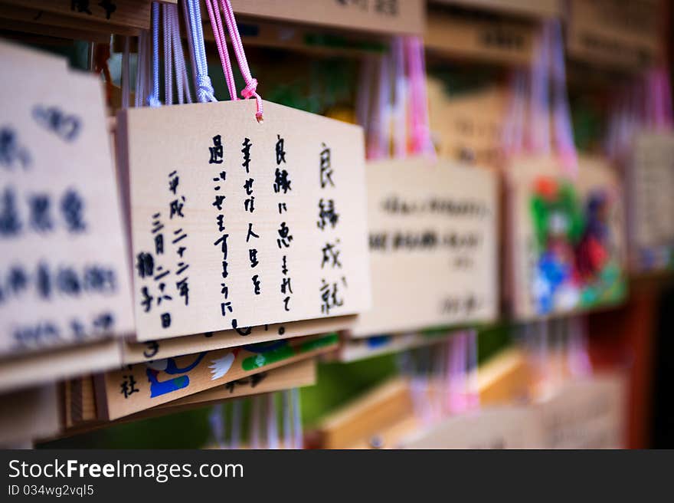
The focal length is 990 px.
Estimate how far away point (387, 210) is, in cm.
61.0
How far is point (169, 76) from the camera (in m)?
0.485
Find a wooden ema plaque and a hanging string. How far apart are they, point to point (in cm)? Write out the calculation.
Wooden ema plaque: pixel (242, 218), depth: about 46.2 cm
Hanging string: pixel (562, 103), depth: about 79.4 cm
Difference across the image: about 24.8 cm
Depth difference = 79.4 - 46.2 = 33.2 cm
Distance = sqrt(difference across the image^2 + depth difference^2) = sqrt(24.8^2 + 33.2^2) = 41.4 cm
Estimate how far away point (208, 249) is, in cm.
44.9
